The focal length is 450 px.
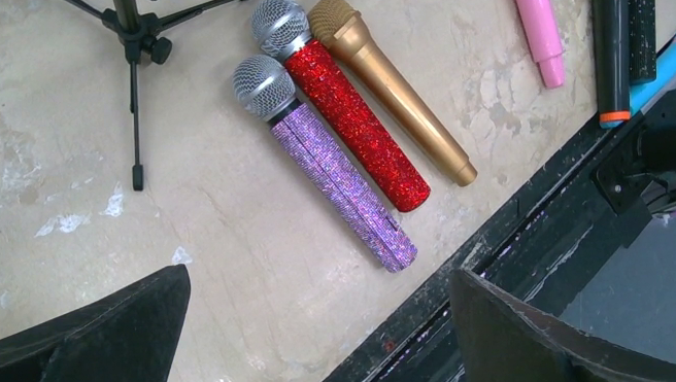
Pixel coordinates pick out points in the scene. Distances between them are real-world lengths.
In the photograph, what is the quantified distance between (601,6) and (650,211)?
273 mm

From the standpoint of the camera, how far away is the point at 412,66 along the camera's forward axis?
1.562 ft

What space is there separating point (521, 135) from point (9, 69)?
19.96 inches

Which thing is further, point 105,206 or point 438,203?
point 438,203

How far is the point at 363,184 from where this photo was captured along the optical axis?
16.33 inches

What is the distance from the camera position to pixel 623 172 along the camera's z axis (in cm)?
56.6

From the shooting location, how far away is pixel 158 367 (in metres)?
0.12

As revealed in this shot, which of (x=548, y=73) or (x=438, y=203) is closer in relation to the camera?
(x=438, y=203)

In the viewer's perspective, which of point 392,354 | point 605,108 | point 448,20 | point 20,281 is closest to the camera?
point 20,281

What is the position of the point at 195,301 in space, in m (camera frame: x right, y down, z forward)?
(-0.126, 0.098, 0.391)

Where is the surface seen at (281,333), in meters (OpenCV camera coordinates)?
(-0.053, 0.135, 0.417)

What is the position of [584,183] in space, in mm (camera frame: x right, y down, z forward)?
(309, -9, 552)

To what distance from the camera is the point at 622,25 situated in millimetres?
538

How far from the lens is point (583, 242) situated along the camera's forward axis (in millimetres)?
542

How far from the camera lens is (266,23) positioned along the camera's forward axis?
1.245 feet

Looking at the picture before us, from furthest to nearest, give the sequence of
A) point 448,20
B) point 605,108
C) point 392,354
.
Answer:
point 605,108 → point 448,20 → point 392,354

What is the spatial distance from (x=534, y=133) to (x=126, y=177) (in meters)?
0.45

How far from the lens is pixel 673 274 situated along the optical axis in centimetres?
59.7

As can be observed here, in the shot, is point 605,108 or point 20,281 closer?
point 20,281

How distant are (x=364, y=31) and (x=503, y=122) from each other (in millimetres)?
207

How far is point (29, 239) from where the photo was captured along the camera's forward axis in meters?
0.35

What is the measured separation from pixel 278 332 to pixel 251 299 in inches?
1.63

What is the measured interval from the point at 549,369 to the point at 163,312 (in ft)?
0.33
